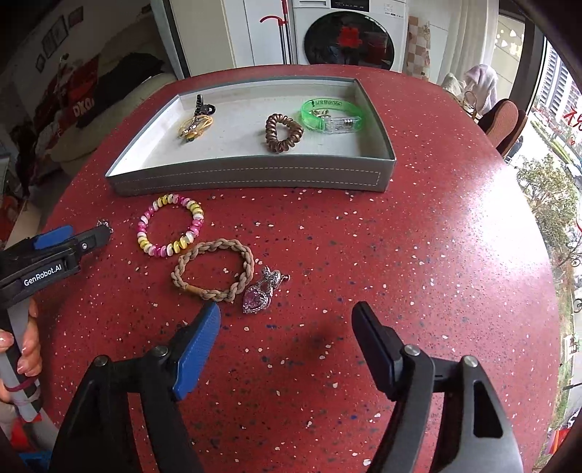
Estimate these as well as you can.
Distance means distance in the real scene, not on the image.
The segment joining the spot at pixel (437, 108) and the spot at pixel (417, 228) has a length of 0.305 m.
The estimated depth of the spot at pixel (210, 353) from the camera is 0.126 m.
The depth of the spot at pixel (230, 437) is 0.097 m.
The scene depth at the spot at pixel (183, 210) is 0.186 m.
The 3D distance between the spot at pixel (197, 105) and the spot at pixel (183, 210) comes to 0.191 m.
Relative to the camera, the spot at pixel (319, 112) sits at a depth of 0.238 m.
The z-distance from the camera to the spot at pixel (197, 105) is 0.259 m.
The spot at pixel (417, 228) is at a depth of 0.157 m.
